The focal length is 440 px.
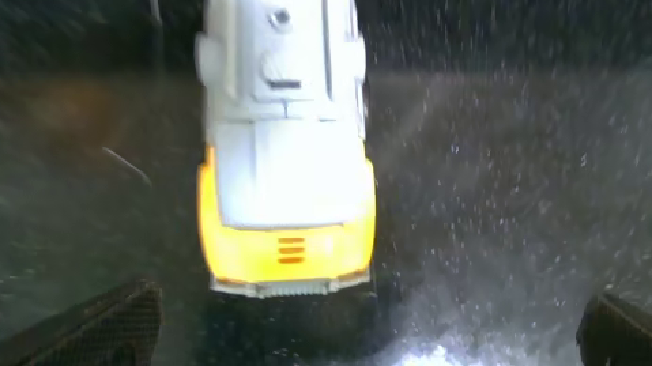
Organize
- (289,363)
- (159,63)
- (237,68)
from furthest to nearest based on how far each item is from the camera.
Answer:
(159,63) → (289,363) → (237,68)

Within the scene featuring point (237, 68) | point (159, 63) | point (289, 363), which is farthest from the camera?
point (159, 63)

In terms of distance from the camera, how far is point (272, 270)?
5.17 inches

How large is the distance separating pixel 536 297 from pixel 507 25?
0.129 metres

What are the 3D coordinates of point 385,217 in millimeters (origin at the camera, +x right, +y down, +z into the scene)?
(25, 14, 185)

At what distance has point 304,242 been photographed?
13.0cm

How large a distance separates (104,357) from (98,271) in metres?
0.098

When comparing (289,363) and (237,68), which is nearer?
(237,68)

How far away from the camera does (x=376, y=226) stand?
183mm

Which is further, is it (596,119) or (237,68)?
(596,119)

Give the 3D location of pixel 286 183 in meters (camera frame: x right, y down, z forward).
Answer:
(-0.010, 0.000, 0.115)

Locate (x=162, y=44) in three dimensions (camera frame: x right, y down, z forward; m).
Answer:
(-0.070, -0.060, 0.192)

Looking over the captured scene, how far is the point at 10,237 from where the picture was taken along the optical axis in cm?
17.0

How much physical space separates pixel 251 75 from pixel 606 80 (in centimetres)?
18.3

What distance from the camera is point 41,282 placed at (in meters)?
0.168

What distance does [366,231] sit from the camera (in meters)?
0.139

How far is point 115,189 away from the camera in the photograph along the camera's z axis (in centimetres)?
17.7

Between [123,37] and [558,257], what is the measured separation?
0.691 ft

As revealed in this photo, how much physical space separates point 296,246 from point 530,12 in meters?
0.172

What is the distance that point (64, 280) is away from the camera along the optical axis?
6.62 inches

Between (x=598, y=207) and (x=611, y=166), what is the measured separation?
0.022m

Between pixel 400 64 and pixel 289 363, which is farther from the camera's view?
pixel 400 64

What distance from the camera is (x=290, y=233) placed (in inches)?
5.07
